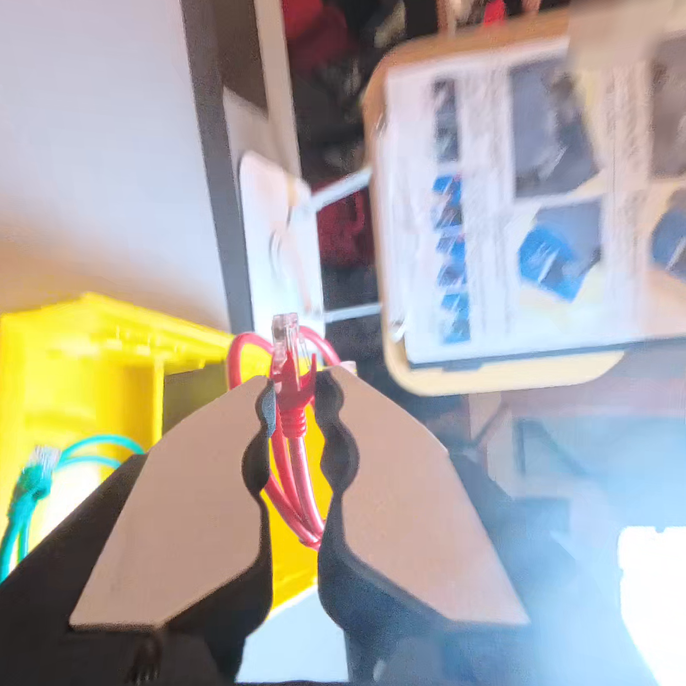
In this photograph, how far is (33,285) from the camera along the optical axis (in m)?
0.292

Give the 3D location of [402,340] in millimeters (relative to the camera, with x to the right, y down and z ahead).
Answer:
(58, 5, 482)

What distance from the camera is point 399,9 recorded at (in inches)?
110.34

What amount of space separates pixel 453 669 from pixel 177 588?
4.1 centimetres

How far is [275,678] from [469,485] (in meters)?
0.539

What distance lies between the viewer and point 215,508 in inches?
2.99

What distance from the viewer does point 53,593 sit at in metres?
0.058

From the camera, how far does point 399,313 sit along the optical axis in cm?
47.0

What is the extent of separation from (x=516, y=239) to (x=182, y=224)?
32.4 cm

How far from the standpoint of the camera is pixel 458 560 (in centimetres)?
7.0

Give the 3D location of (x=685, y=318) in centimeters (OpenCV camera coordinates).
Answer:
(32.4, -1.5, 47.2)

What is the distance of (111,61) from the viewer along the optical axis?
0.383 meters

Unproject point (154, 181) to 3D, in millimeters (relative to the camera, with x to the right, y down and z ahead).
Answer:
(-171, -138, 406)

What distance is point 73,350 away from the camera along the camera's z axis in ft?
0.949

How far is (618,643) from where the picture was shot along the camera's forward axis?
5.9 centimetres
